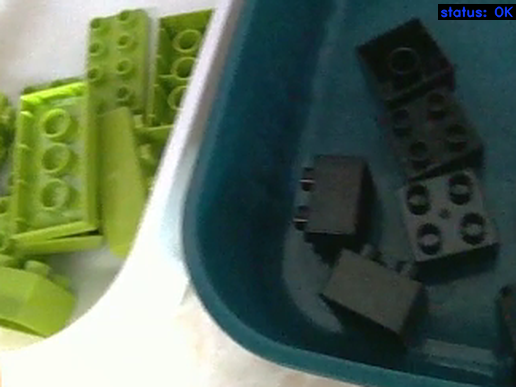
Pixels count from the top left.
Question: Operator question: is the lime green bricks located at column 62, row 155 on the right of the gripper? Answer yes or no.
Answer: no

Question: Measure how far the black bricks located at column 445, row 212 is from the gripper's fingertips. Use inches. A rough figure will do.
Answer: It measures 6in.

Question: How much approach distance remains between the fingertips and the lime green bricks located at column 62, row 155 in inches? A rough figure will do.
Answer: About 6in, forward only.

